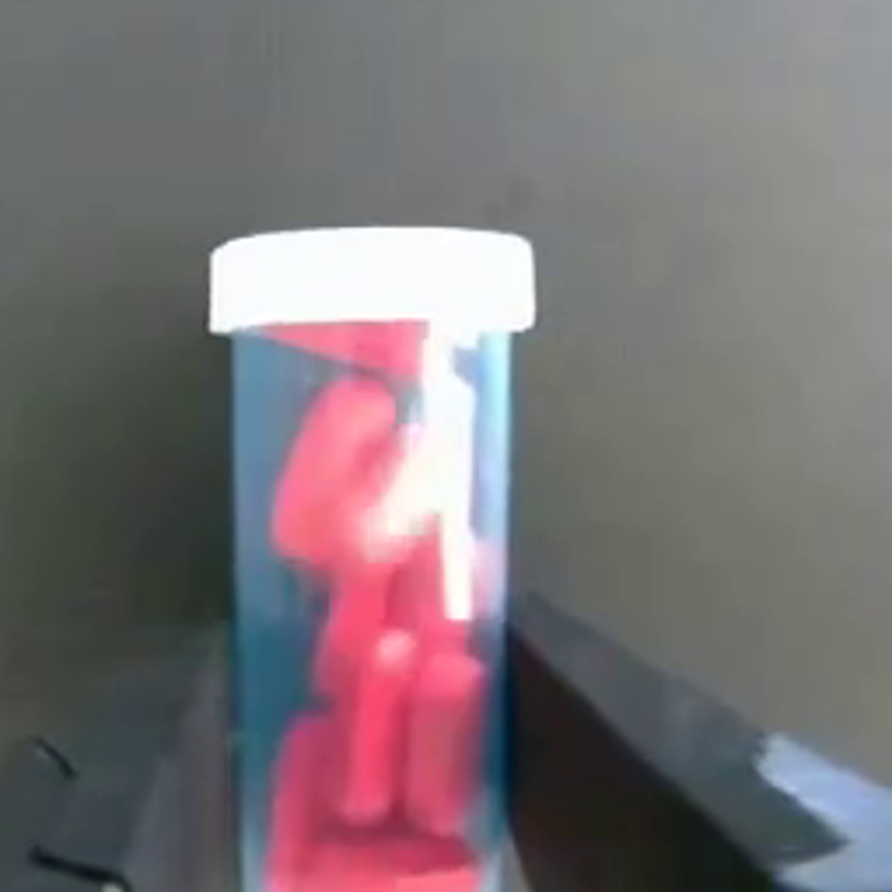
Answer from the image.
<question>Can u tell how long the white cap is
Report lengths in cm.</question>
<answer>Approx. 2.6 centimeters</answer>
<question>At what distance from the camera does the white cap appear, in cm?</question>
<answer>Approx. 8.7 centimeters</answer>
